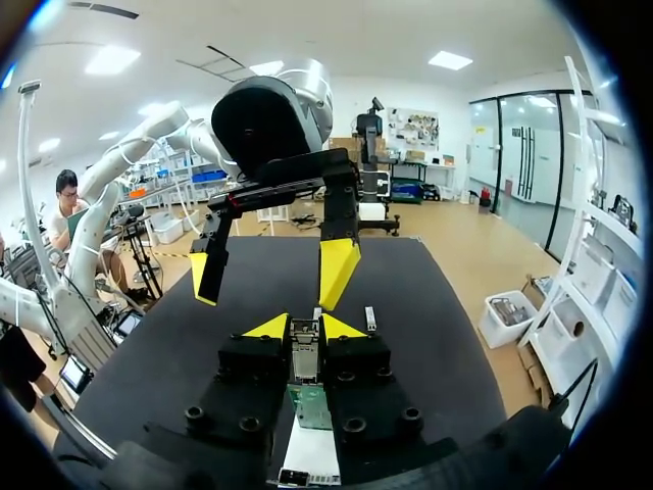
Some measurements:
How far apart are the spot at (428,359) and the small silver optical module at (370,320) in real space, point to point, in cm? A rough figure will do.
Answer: 13
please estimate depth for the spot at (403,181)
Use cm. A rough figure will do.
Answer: 346
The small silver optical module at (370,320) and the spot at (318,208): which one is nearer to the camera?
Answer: small silver optical module at (370,320)
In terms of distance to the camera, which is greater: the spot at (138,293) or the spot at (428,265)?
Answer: spot at (138,293)
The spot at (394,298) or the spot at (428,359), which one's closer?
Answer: spot at (428,359)
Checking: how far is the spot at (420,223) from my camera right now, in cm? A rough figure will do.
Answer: 262
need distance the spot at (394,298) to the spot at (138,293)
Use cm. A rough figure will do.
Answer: 198
